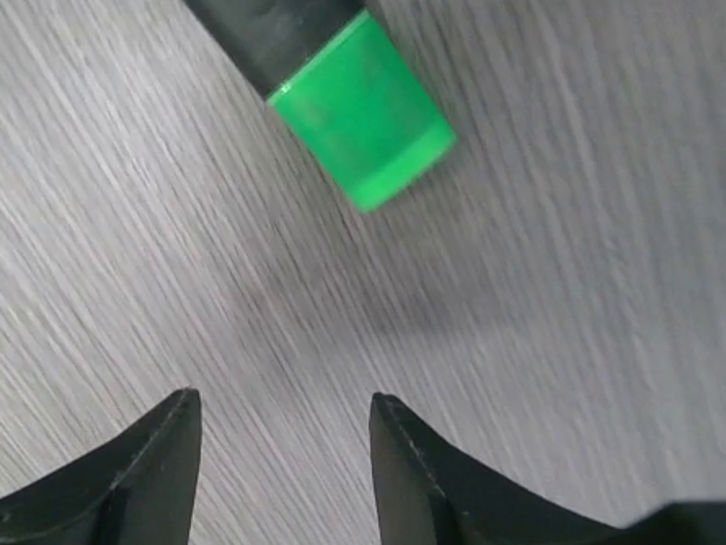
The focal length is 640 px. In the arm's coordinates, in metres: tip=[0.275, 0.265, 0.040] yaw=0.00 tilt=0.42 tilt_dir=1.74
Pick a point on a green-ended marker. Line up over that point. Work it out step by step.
Green-ended marker: at (273, 0)
Spot straight below the gripper: (293, 347)
Gap right in the picture ~ -0.003 m
Gap up in the picture ~ 0.084 m
Picture right, in the arm's axes = (cos(yaw), sin(yaw)) = (cos(0.00), sin(0.00)) = (1.000, 0.000)
Picture up, in the arm's axes = (-sin(yaw), cos(yaw)) = (0.000, 1.000)
Move = gap right * picture right + gap up * picture up = -0.003 * (1.000, 0.000) + 0.084 * (0.000, 1.000) = (-0.003, 0.084) m
Target = tip + move = (0.275, 0.265) + (-0.003, 0.084) = (0.272, 0.349) m
Distance to move = sqrt((-0.003)**2 + 0.084**2) = 0.084 m
Lined up before the move (within 0.02 m)? 0.084 >= 0.02, so no
